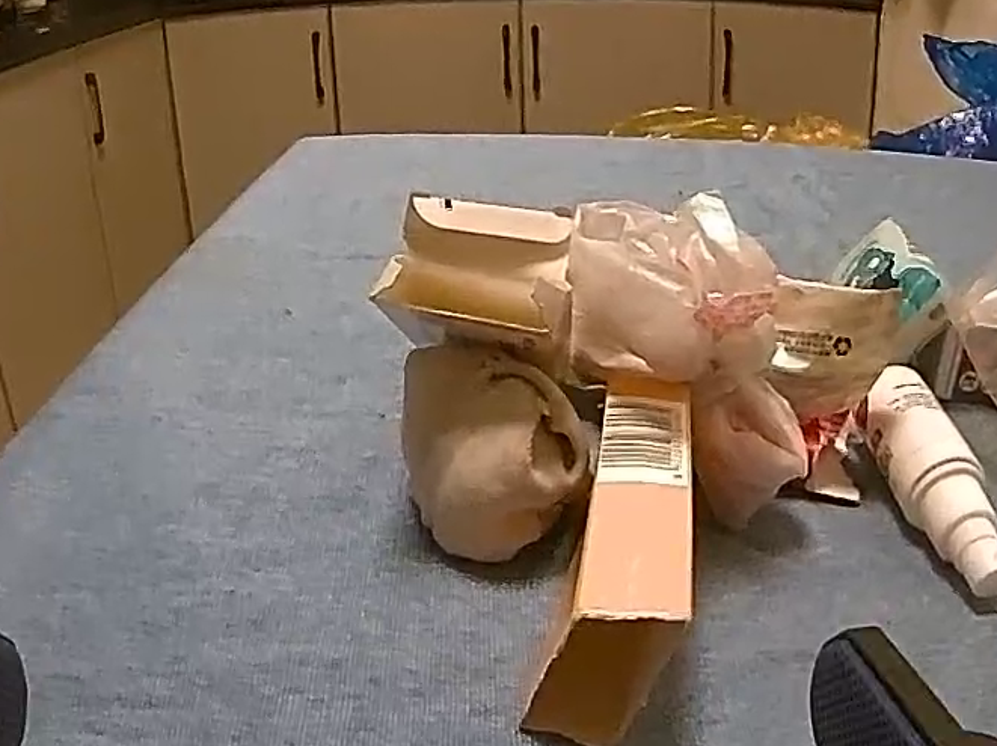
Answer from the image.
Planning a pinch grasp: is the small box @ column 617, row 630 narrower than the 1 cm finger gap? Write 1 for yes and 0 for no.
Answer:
0
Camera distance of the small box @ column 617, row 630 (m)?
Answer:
0.179 m from the camera.
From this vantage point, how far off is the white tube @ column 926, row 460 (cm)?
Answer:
I'd estimate 25.4 cm.
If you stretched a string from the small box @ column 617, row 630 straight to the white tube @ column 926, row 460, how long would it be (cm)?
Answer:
That's roughly 14.0 cm.
